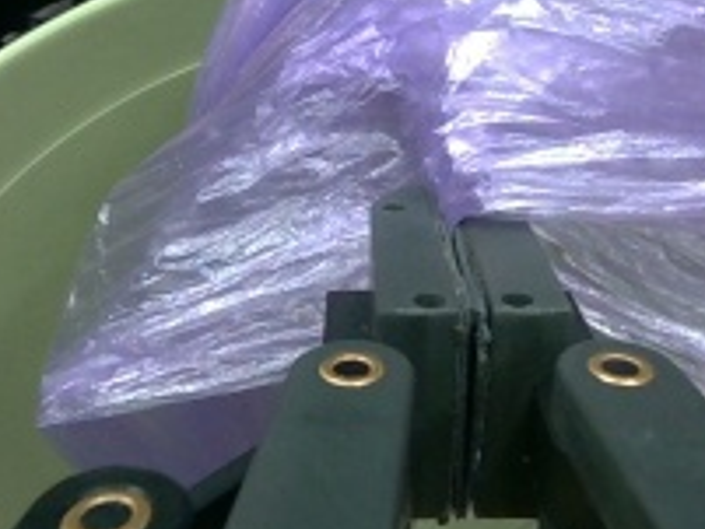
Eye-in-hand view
Range to the spot at pixel (166, 54)?
Answer:
24.8 cm from the camera.
Give the range difference of the spot at pixel (173, 120) relative to the spot at pixel (429, 443).
Answer:
My estimate is 17.2 cm.
Which one is closer to the lens, the spot at pixel (22, 359) or the spot at pixel (128, 527), in this image?
Answer:
That's the spot at pixel (128, 527).
What's the as-the-crow-flies distance from the spot at pixel (89, 103) to the spot at pixel (128, 527)?
Answer:
Best guess: 20.9 cm.
From this vantage point, how far off is the spot at pixel (89, 103)?
Answer:
The spot at pixel (89, 103) sits about 24.2 cm away.
How far are the spot at pixel (173, 120) and the spot at pixel (22, 359) from each other?
Answer:
Just about 8.9 cm.
